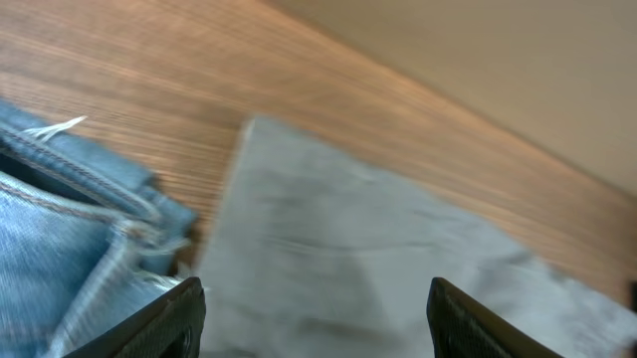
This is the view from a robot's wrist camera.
- Tell me whether the jaws would still fall short of the cloth near (334, 240) once pushed 0.27 meters along their axis.
- no
- Which side of the fingers is the cloth near (334, 240) on, and how far over? Use a full sentence.
- The horizontal offset in the image from the tool tip to the cloth near (334, 240) is 0.012 meters right.
